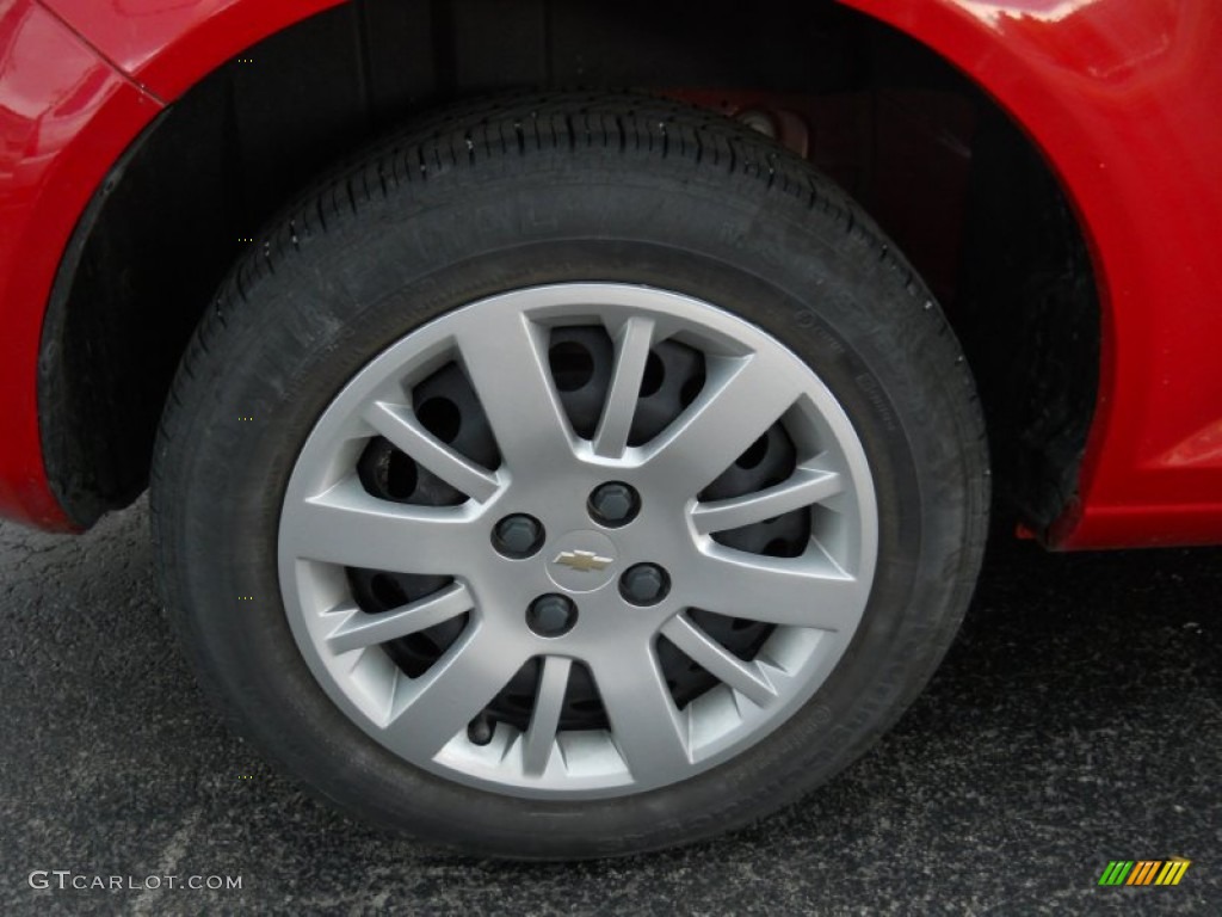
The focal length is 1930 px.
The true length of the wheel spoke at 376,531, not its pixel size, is 0.13 m.
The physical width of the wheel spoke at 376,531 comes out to 0.05 m.
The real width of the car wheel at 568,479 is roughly 0.58 m.
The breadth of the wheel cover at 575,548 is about 0.42 m.
